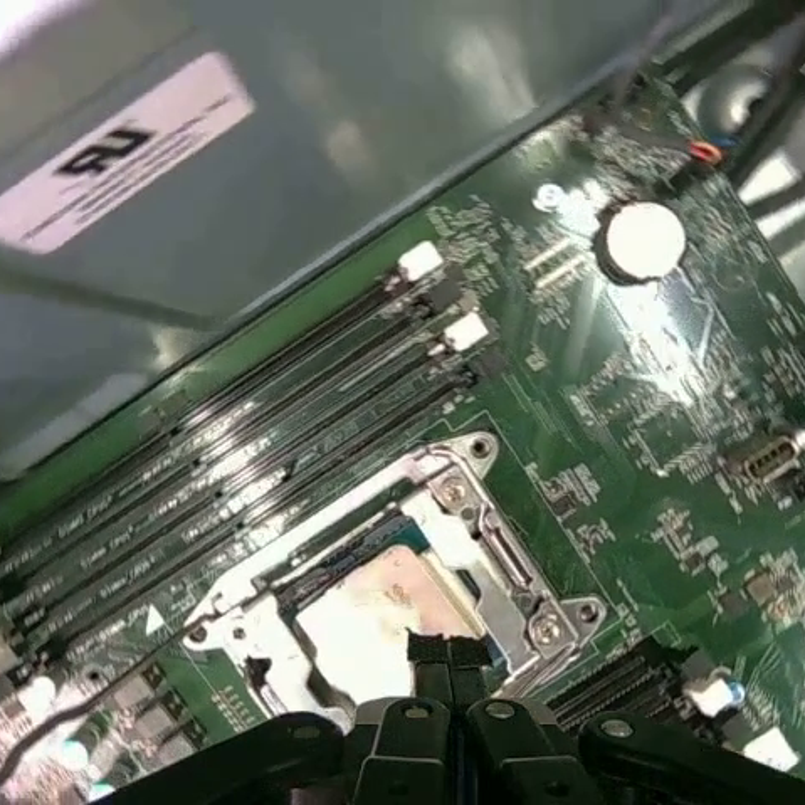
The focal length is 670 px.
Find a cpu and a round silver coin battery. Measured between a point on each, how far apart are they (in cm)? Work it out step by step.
Cpu: at (377, 617), depth ≈ 18.0 cm
Round silver coin battery: at (639, 237), depth ≈ 17.5 cm
Offset across the image ≈ 12.3 cm
Depth offset = 18.0 − 17.5 = 0.5 cm
Straight-line distance = √(offset across the image² + depth offset²) = √(12.3² + 0.5²) = 12.3 cm
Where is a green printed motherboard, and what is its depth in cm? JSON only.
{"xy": [678, 420], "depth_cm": 18.5}
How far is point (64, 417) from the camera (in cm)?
17.3
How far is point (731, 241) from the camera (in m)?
0.182
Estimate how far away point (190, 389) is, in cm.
18.1
